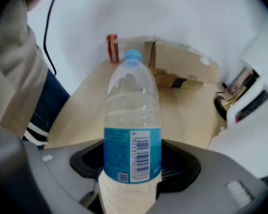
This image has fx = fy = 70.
the point at (155, 70) minus the point at (182, 67) depth: 0.066 meters
d(the point at (191, 143), the point at (184, 101)): 0.152 meters
camera-nearest of the point at (174, 111) and the point at (191, 143): the point at (191, 143)
depth at the point at (184, 101): 0.241 meters
distance camera to the point at (160, 64): 0.175 meters
the point at (167, 109) depth (from camera): 0.221 meters
the point at (160, 64) → the point at (174, 111) length: 0.150 meters
